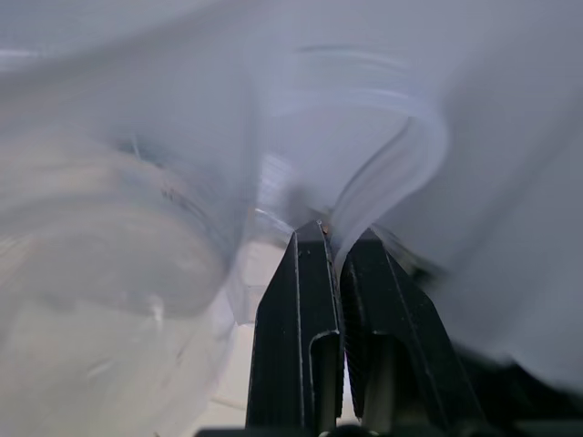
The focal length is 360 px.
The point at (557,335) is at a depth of 100.0 cm.
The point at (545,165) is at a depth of 80.4 cm.
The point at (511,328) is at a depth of 102.5 cm.
